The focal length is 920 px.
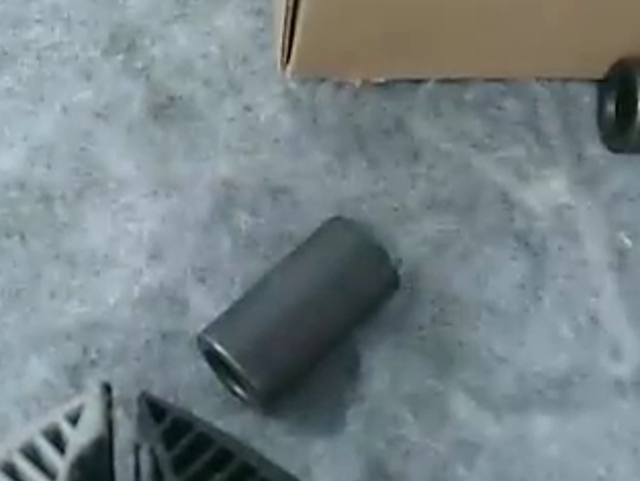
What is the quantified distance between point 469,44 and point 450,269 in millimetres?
41

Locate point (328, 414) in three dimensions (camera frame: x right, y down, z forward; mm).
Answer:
(1, 30, 162)

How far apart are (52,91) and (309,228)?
6.1 cm

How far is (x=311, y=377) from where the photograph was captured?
16.5cm

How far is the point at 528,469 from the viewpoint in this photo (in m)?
0.16

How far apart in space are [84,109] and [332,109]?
50 mm

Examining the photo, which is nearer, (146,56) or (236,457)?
(236,457)

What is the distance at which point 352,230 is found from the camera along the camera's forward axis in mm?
161

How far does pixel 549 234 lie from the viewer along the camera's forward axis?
17.8 cm

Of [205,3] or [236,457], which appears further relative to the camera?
[205,3]

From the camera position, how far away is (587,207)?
181 mm

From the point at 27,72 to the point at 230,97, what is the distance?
0.04 meters

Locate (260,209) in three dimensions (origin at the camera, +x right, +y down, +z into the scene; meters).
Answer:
(-0.011, -0.006, 0.177)

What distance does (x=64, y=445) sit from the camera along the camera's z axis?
0.10 meters

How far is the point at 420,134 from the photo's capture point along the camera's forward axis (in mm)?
186

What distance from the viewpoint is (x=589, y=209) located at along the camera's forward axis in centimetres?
18.1
